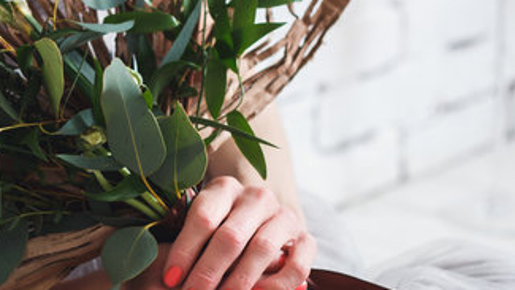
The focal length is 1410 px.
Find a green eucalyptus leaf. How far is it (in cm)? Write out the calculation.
Pixel: (130, 122)
Edge pixels: (110, 64), (148, 175)
Span in the image = sqrt((148 - 110)^2 + (175 - 64)^2) = 117 px
Physical span: about 7.7 cm
Distance from the camera = focal length * physical span / span in the image = 1410 * 7.7 / 117 = 92.8 cm
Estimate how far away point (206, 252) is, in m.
1.01
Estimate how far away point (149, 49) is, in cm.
102.0
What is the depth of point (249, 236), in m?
1.03
